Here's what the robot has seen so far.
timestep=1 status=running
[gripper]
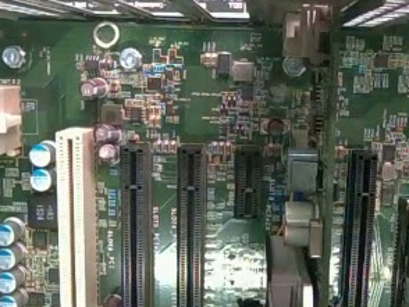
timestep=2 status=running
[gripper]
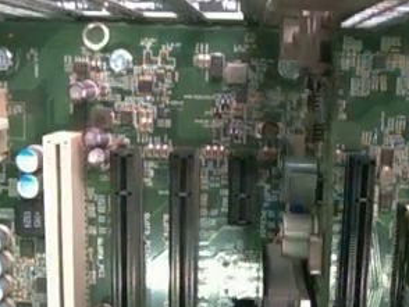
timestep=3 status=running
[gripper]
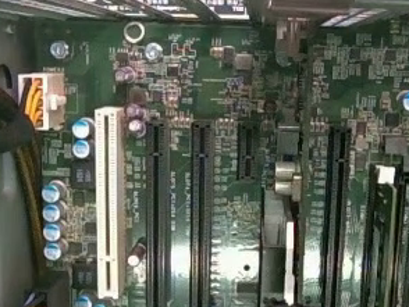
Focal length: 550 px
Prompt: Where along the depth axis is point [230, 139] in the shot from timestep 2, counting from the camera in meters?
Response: About 0.19 metres.

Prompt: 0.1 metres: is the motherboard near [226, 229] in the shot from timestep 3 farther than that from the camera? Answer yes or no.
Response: Yes.

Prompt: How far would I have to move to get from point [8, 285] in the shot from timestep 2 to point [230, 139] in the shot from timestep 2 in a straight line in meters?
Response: About 0.10 metres.

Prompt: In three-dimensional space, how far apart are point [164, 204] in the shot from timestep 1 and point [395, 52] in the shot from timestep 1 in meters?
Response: About 0.10 metres.

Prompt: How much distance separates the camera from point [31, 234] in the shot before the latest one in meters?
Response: About 0.20 metres.

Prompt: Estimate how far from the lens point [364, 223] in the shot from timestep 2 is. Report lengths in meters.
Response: About 0.19 metres.

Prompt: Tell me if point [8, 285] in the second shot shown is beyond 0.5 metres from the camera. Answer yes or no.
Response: No.

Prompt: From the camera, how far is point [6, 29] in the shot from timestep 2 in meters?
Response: About 0.19 metres.

